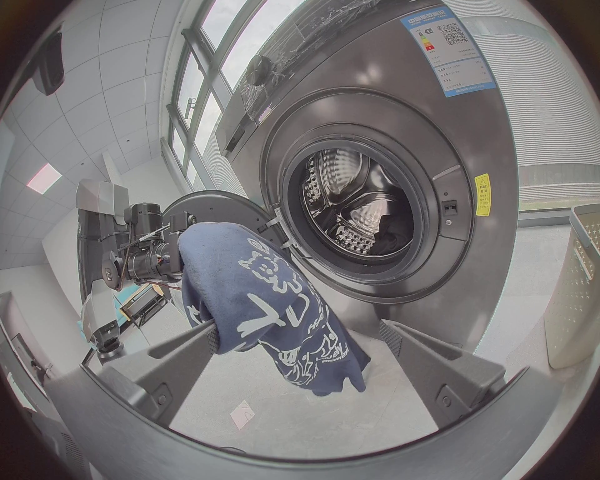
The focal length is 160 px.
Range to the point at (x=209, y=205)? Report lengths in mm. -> ~395mm.
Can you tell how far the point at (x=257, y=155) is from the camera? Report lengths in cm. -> ~36.4cm.
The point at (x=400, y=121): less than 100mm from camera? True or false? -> False.
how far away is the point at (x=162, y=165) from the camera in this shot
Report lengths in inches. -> ~108.7in.
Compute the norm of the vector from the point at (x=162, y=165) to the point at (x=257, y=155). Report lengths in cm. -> ~408.1cm.
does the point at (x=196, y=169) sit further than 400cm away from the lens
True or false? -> False.
